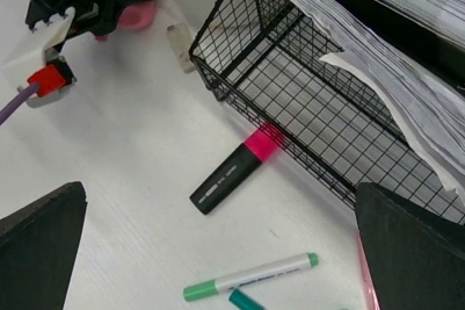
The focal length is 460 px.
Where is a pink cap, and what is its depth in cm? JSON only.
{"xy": [263, 142], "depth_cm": 42.8}
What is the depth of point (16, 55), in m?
0.36
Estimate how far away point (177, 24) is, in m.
0.49
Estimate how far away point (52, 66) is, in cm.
35.2
